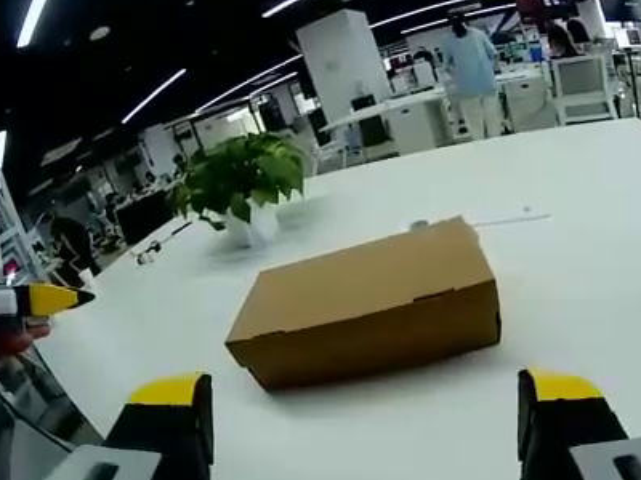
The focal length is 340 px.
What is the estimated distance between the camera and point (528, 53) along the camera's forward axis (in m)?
3.99

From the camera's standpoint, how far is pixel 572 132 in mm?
764

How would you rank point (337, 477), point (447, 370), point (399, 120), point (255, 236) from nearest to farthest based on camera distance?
point (337, 477) < point (447, 370) < point (255, 236) < point (399, 120)

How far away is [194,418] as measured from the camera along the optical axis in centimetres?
8.3

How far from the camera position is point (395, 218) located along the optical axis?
0.72m

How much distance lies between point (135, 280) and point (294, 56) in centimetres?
552.7

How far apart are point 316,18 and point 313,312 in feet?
19.34

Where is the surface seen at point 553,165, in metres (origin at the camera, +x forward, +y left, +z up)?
(0.634, -0.535, 0.173)

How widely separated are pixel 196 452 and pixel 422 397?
0.29 meters

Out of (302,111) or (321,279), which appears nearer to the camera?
(321,279)

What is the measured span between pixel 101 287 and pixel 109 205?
492.7 centimetres

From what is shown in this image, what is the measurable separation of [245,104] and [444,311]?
607.7 centimetres

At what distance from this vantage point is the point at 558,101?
184.8 cm

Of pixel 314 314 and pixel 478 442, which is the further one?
pixel 314 314

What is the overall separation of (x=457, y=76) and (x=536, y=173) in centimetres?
218.9

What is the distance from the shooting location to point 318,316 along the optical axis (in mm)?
344

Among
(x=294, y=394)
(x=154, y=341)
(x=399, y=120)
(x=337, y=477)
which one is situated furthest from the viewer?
(x=399, y=120)

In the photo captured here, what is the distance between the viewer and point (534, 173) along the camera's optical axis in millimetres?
636

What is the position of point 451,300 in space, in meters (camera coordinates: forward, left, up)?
(0.294, -0.120, -0.057)

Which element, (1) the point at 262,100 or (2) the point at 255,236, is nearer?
(2) the point at 255,236

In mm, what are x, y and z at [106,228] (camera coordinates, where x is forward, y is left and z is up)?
(5246, 3902, 182)

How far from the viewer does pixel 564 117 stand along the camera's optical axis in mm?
1879

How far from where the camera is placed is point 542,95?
2225 millimetres
